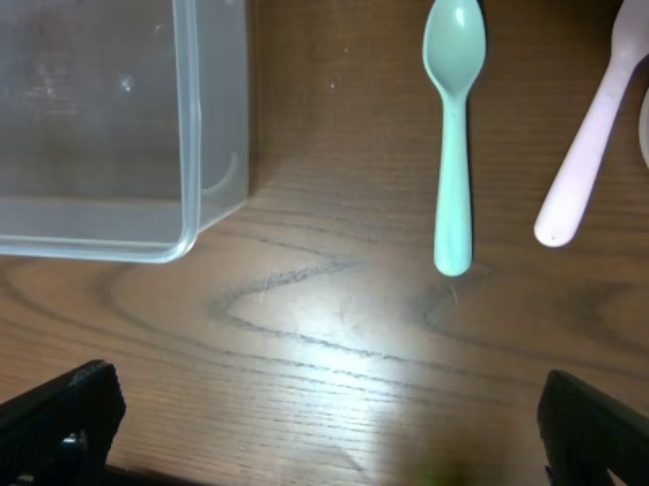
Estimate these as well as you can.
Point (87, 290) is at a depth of 334 millimetres.
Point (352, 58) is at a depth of 256 millimetres.
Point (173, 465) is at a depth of 356 millimetres.
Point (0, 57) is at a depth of 302 millimetres.
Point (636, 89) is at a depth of 230 millimetres.
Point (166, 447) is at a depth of 354 millimetres.
